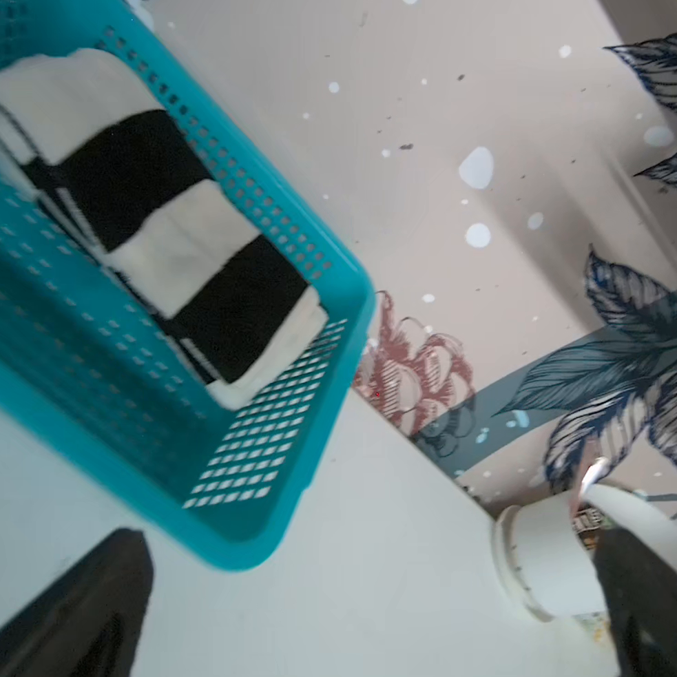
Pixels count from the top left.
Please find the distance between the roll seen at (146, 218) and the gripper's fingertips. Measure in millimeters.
273 millimeters
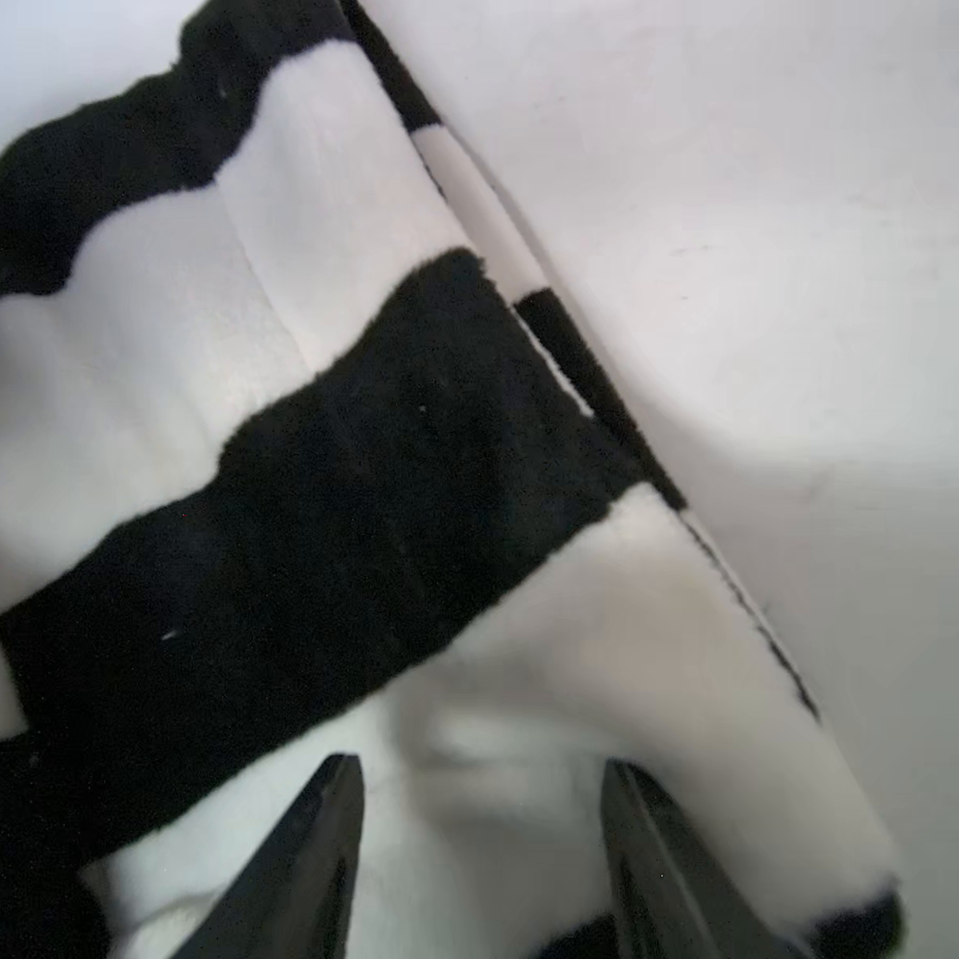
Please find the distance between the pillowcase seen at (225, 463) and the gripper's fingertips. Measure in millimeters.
92 millimeters
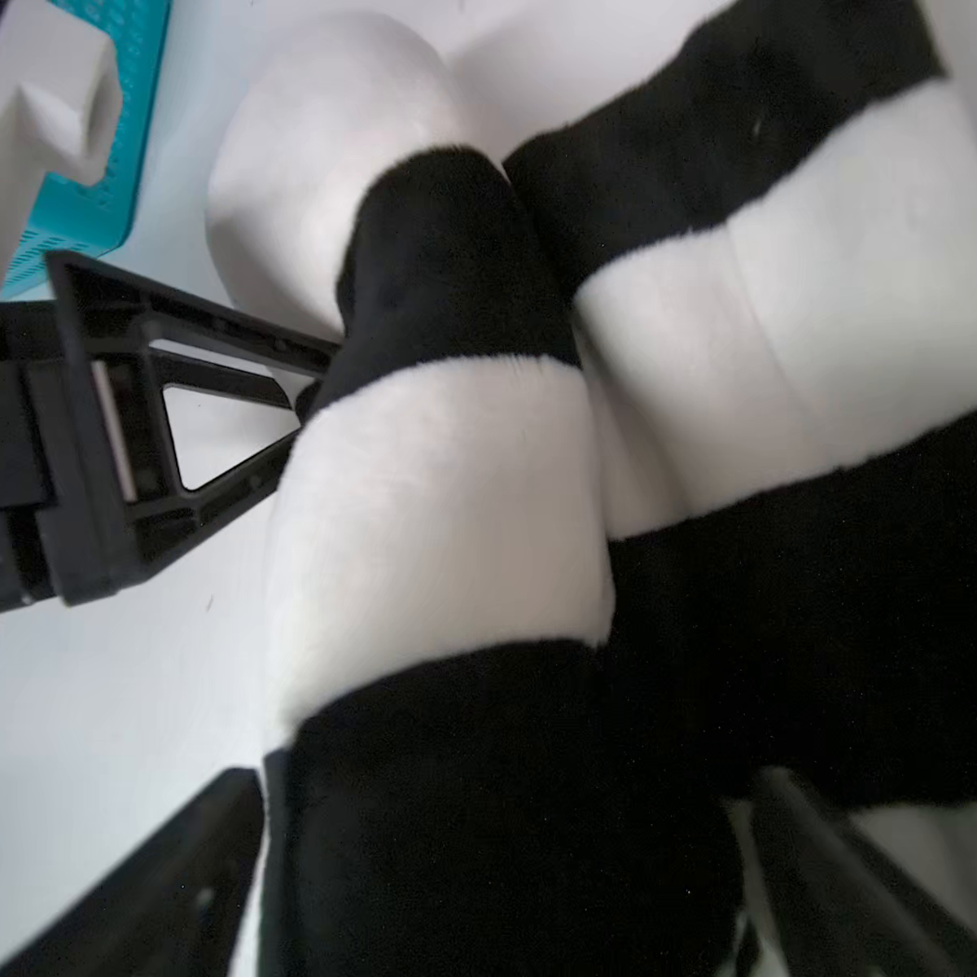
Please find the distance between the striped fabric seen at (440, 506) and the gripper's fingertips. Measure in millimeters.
49 millimeters
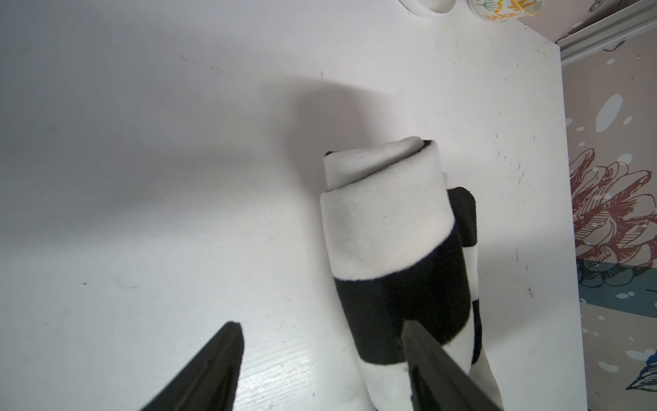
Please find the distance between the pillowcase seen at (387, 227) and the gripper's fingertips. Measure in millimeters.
63 millimeters
